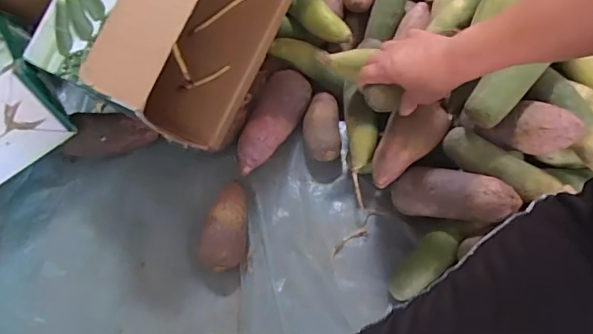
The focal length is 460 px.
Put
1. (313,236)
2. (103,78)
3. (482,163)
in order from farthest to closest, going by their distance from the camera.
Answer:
(313,236)
(482,163)
(103,78)

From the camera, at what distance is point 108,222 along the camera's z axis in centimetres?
72.9

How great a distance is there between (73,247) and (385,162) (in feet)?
1.62

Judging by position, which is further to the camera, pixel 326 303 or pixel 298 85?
pixel 298 85

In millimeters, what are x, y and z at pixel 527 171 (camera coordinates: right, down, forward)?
(322, 7, 636)

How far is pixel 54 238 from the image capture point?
70.8 cm

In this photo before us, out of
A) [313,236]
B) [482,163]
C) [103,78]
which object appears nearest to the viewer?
[103,78]

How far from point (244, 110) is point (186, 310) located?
323mm

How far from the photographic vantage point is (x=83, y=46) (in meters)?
0.60

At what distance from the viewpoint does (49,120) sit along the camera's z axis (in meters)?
0.66

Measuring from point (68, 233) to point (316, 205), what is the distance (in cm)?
39.1

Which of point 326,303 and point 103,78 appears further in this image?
point 326,303

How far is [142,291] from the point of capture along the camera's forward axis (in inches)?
26.40

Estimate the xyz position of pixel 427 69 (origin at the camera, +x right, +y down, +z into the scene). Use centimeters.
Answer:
(13.4, -10.0, 46.7)

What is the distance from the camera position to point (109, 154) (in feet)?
2.42

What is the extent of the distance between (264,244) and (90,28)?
38.5 cm

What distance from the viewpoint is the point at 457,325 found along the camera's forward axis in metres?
0.30

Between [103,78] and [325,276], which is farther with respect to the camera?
[325,276]

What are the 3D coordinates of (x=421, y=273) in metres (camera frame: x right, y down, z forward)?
(0.175, 0.149, 0.636)

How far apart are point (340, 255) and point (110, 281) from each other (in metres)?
0.35

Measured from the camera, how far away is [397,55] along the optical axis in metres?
0.50

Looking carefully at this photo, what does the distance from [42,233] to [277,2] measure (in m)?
0.52

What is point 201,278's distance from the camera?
0.68m
